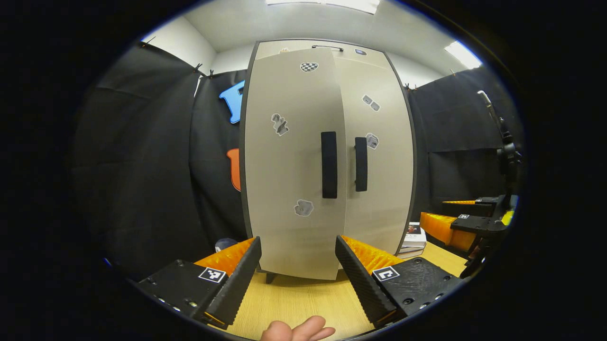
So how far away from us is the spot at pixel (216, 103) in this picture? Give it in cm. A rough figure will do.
It's roughly 76 cm from the lens.
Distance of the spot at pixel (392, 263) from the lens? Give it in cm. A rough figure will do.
Approximately 8 cm.
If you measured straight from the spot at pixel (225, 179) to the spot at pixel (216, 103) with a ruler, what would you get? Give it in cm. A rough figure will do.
roughly 55 cm
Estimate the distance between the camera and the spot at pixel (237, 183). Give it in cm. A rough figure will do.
I'd say 82 cm.
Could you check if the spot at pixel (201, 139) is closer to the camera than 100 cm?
yep
